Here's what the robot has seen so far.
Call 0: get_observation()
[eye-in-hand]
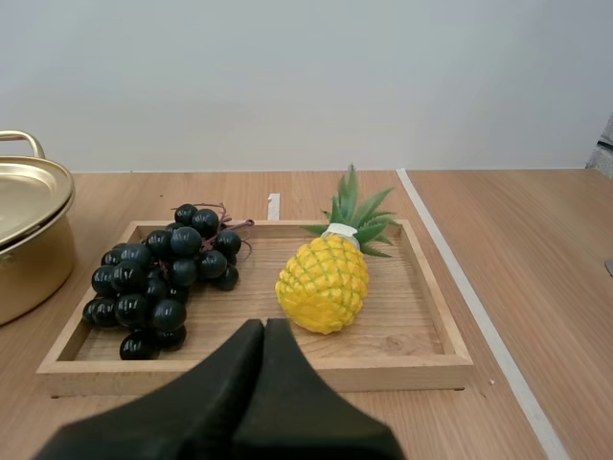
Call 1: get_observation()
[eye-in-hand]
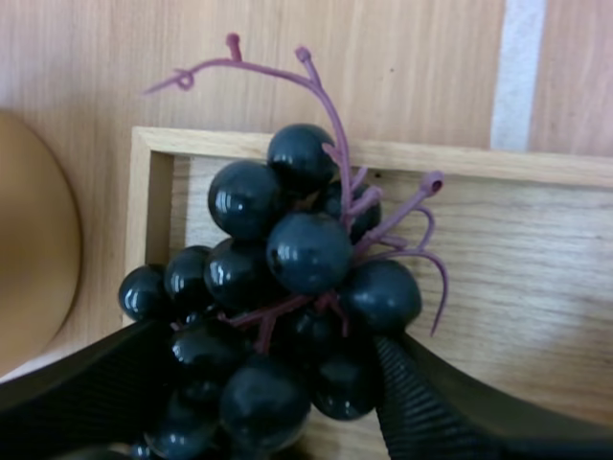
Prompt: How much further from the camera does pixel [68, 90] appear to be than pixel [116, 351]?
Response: Looks like 7.4 centimetres.

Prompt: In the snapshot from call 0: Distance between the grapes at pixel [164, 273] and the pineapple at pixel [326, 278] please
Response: My estimate is 12.0 centimetres.

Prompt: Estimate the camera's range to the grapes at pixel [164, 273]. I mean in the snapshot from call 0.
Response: That's 26.6 centimetres.

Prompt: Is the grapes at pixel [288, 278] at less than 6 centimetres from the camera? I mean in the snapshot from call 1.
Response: no

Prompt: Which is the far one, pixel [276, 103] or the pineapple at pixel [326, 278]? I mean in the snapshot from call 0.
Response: Farther: pixel [276, 103]

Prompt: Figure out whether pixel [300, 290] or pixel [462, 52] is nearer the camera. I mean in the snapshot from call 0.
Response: It looks like pixel [300, 290] is nearer.

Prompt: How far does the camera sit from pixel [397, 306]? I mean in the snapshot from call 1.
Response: Pixel [397, 306] sits about 9.2 centimetres away.

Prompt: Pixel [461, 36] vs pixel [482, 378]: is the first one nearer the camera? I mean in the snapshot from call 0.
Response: no

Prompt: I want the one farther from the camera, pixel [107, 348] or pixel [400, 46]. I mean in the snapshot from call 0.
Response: Pixel [400, 46] is the farther one.

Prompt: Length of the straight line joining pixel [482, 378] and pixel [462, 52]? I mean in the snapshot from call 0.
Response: The distance is about 34.5 centimetres.

